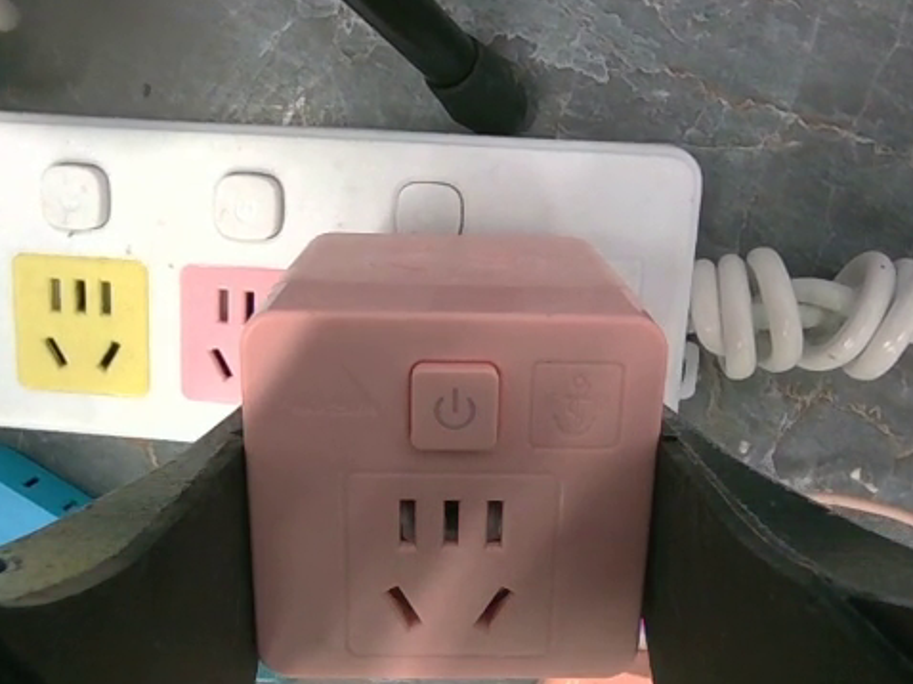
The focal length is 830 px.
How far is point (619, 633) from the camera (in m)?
0.123
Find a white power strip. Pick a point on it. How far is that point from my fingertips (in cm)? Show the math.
Where the fingertips would meet: pixel (455, 411), depth ≈ 14.9 cm
White power strip: pixel (23, 190), depth ≈ 19.3 cm
Forward = object depth - fingertip depth = 19.3 - 14.9 = 4.4 cm
Right of the fingertips ≈ -10.2 cm
Down from the fingertips ≈ -4.7 cm
Distance = √(forward² + right² + down²) = √(4.4² + (-10.2)² + (-4.7)²) = 12.1 cm
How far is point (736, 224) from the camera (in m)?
0.213
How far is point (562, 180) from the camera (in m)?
0.185
